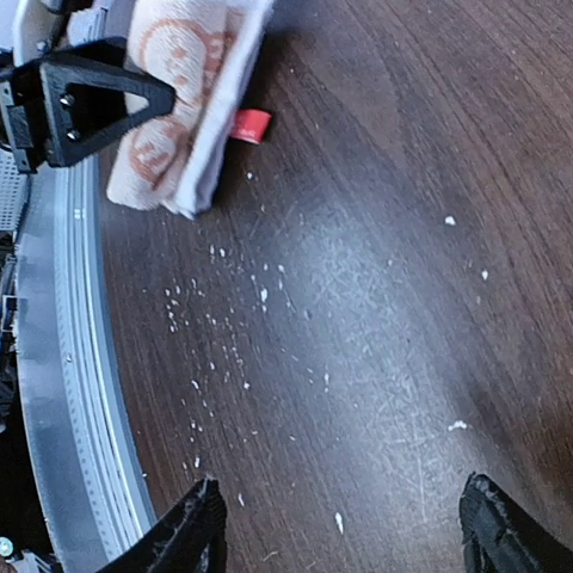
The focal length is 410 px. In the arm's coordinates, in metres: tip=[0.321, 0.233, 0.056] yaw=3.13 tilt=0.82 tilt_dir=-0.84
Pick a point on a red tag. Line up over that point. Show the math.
Red tag: pixel (252, 122)
Spot straight below the gripper: (422, 457)
Error right in the image ≈ -0.077 m
Error up in the image ≈ 0.150 m
Image right, in the arm's axes = (cos(yaw), sin(yaw)) = (cos(3.13), sin(3.13)) = (-1.000, 0.012)
Image up, in the arm's axes = (-sin(yaw), cos(yaw)) = (-0.012, -1.000)
Move = error right × image right + error up × image up = -0.077 × (-1.000, 0.012) + 0.150 × (-0.012, -1.000) = (0.075, -0.151) m
Target = tip + move = (0.321, 0.233) + (0.075, -0.151) = (0.396, 0.082) m
Distance to move = √(0.075² + (-0.151)²) = 0.169 m
Lined up before moving (within 0.02 m)? 0.169 ≥ 0.02, so no
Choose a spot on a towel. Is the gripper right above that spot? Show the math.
Towel: pixel (199, 44)
Spot straight below the gripper: (422, 457)
Error right in the image ≈ -0.083 m
Error up in the image ≈ 0.186 m
Image right, in the arm's axes = (cos(yaw), sin(yaw)) = (cos(3.13), sin(3.13)) = (-1.000, 0.012)
Image up, in the arm's axes = (-sin(yaw), cos(yaw)) = (-0.012, -1.000)
Move = error right × image right + error up × image up = -0.083 × (-1.000, 0.012) + 0.186 × (-0.012, -1.000) = (0.081, -0.187) m
Target = tip + move = (0.321, 0.233) + (0.081, -0.187) = (0.402, 0.046) m
Distance to move = √(0.081² + (-0.187)²) = 0.204 m
Lined up (within 0.02 m)? 0.204 ≥ 0.02, so no
